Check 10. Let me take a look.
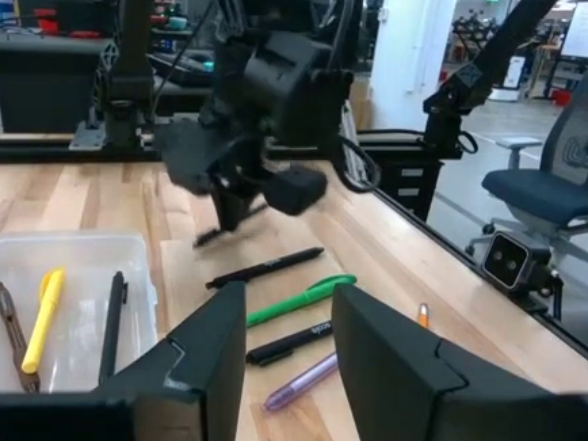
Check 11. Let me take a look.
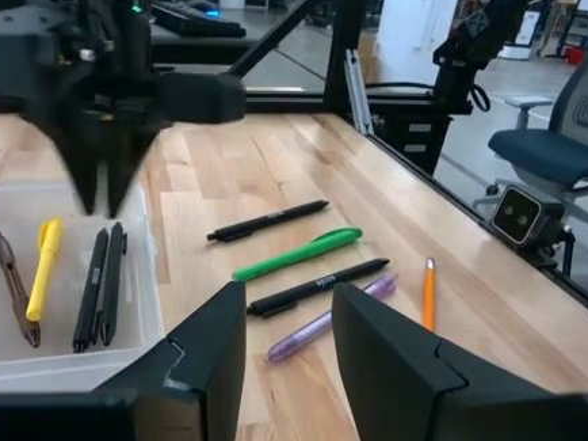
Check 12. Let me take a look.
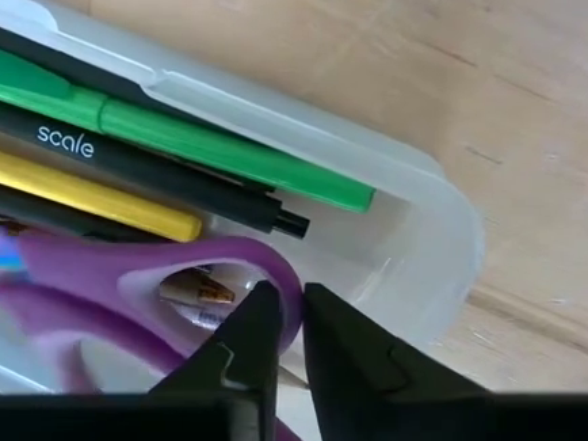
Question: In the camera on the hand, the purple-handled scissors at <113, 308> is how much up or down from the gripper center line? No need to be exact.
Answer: 10 millimetres down

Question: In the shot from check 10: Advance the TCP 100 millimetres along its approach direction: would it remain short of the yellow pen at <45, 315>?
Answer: yes

